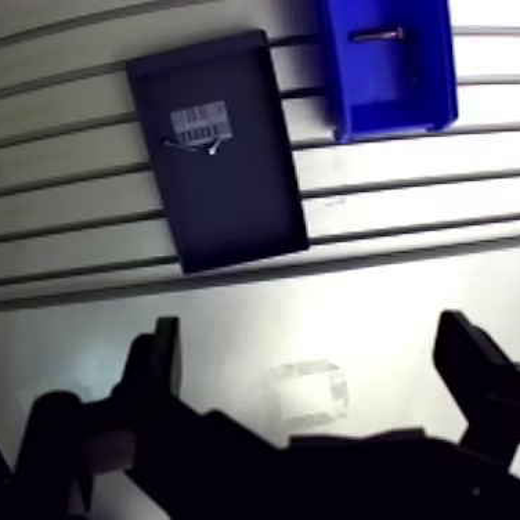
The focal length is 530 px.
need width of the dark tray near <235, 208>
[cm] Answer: About 13cm.
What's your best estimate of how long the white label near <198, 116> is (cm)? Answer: Probably 5cm.
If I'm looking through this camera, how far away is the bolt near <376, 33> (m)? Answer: The depth is 0.43m.
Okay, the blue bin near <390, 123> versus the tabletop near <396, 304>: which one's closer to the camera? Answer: I'd say the blue bin.
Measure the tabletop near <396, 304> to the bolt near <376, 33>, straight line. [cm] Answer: Looks like 28cm.
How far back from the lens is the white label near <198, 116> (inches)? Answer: 19in, roughly.
